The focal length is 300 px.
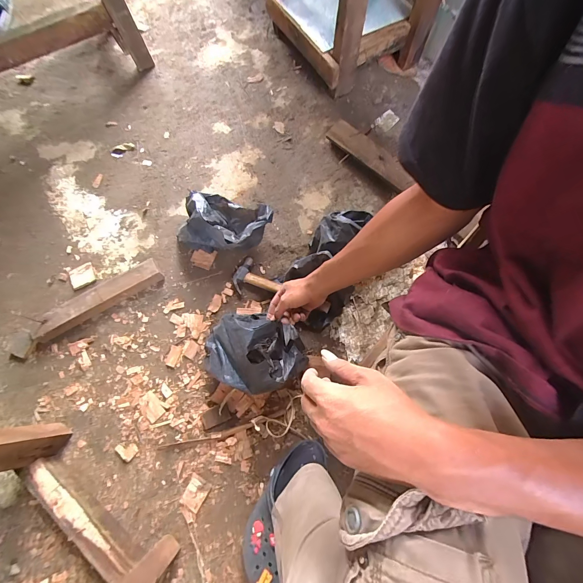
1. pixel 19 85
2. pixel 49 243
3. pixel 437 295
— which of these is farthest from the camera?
pixel 19 85

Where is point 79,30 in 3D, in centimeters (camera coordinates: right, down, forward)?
(-60.7, -74.8, 85.3)

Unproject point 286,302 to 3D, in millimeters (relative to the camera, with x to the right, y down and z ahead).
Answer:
(-9, 22, 580)

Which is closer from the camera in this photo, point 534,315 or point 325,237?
point 534,315

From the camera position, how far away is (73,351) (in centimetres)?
70.3

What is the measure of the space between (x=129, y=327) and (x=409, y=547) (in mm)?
701

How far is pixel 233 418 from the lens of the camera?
65.3cm

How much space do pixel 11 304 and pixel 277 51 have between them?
111.3cm

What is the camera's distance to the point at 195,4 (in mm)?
1126

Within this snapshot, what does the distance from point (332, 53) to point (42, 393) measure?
3.725ft

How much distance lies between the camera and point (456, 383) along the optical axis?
0.915 feet

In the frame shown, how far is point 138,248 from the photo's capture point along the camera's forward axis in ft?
2.600

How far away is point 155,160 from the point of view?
886 mm

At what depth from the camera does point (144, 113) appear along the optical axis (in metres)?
0.939

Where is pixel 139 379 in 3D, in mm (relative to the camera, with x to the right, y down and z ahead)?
(-349, 202, 682)

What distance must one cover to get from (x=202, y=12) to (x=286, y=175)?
79.7 centimetres

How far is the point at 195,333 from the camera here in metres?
0.717

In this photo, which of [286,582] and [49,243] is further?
[49,243]

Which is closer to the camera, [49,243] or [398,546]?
[398,546]

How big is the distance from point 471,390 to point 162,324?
2.166 ft

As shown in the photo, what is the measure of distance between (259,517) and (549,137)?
676 mm

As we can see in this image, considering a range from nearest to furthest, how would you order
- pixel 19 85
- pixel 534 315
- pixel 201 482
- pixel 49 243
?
1. pixel 534 315
2. pixel 201 482
3. pixel 49 243
4. pixel 19 85

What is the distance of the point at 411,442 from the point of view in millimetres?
223
